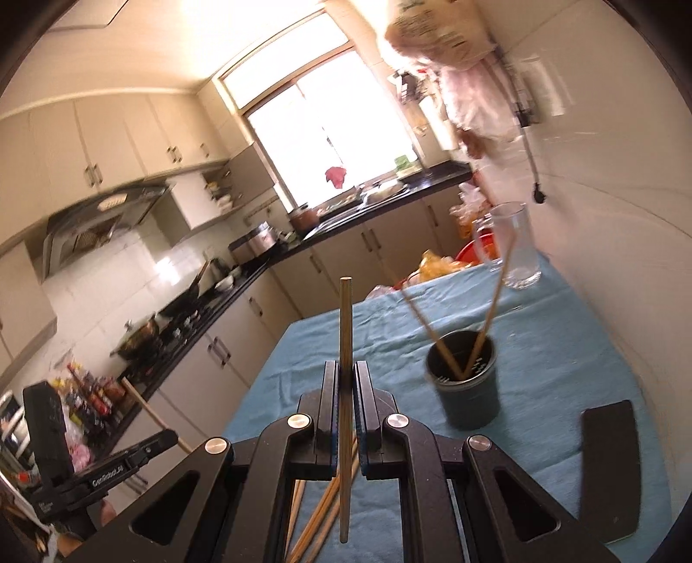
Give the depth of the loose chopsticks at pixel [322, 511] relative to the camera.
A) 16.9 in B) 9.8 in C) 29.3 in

B) 9.8 in

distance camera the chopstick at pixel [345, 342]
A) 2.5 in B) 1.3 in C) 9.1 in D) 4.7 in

D) 4.7 in

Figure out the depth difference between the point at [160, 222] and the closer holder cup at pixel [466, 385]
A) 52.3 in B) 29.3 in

A) 52.3 in

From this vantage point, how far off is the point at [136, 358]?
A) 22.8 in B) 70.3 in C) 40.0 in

C) 40.0 in

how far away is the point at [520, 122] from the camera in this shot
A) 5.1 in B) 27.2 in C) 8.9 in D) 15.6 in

D) 15.6 in

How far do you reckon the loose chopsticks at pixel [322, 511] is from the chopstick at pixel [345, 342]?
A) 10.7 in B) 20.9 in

A) 10.7 in

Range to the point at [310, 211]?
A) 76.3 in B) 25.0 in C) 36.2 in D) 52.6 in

A) 76.3 in

